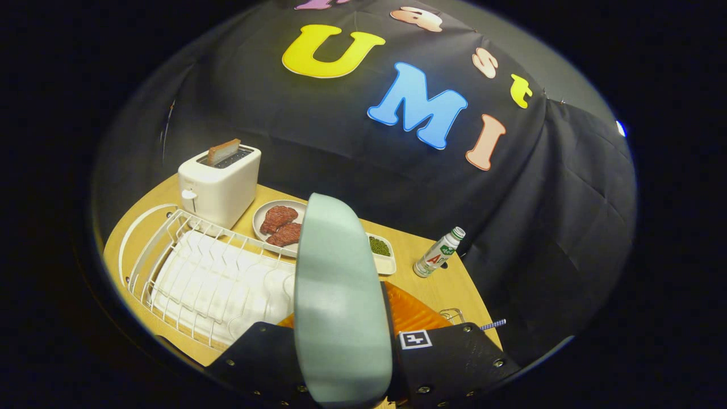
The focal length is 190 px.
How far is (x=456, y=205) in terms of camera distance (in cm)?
85.1

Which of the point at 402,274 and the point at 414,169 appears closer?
the point at 402,274

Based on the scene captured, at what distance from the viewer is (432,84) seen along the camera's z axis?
0.513 m

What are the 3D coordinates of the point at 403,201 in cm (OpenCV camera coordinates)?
(15.1, -4.9, 79.4)

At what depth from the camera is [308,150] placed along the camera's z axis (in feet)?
1.974

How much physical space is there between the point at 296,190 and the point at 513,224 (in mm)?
1044

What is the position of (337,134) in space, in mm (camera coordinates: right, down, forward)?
(-107, -306, 589)

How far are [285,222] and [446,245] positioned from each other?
0.438 m

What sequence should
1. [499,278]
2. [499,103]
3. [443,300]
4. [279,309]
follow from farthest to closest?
[499,278]
[499,103]
[443,300]
[279,309]

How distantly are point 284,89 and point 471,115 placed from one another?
0.738 meters

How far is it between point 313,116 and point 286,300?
0.613 m

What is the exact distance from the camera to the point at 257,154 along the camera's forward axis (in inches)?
15.89

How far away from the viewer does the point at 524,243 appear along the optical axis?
2.174 feet

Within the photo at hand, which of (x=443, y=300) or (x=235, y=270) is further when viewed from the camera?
(x=443, y=300)

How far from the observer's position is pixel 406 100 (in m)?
0.548

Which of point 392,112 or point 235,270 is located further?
point 392,112

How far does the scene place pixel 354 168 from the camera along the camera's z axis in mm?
672

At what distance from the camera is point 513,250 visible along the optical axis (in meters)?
0.711

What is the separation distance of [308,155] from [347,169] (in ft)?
0.512

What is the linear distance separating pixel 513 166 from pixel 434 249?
793 millimetres

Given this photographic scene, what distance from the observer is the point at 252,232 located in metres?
0.389

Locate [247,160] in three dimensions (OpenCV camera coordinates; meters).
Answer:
(-0.287, -0.140, 0.359)

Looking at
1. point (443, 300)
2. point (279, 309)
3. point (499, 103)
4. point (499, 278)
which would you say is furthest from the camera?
point (499, 278)
